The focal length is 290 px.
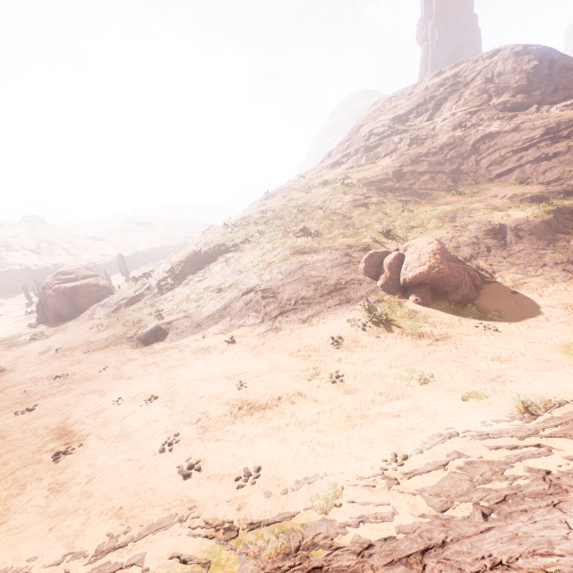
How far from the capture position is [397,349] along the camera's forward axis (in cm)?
1161

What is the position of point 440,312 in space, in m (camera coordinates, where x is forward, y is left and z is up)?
(13.22, -7.08, -1.22)

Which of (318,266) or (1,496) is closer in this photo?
(1,496)

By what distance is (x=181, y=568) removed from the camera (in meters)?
4.32

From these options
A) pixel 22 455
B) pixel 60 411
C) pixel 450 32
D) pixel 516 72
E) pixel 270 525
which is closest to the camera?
pixel 270 525

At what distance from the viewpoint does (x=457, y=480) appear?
496cm

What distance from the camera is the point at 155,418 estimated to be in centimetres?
1009

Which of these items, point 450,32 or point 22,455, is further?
point 450,32

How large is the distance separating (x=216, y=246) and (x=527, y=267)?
19.6m

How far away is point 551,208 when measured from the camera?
17.8m

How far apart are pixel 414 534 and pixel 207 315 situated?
14.6 metres

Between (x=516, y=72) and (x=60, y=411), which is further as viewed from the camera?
(x=516, y=72)

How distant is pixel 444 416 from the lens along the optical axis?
24.5 feet

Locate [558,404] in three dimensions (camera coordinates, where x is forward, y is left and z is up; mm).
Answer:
(6918, -6561, -2843)

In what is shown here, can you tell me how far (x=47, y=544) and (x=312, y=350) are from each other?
9401 millimetres

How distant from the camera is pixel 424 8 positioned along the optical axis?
7450 cm

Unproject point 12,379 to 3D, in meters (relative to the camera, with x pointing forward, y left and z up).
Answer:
(15.54, 14.83, -5.03)

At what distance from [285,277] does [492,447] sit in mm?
12682

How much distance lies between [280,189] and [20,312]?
38.2m

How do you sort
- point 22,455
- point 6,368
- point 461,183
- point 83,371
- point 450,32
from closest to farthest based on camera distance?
point 22,455, point 83,371, point 6,368, point 461,183, point 450,32

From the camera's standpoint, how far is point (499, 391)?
8.20 metres

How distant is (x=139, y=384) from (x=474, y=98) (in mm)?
45338

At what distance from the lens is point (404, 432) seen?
7180 mm
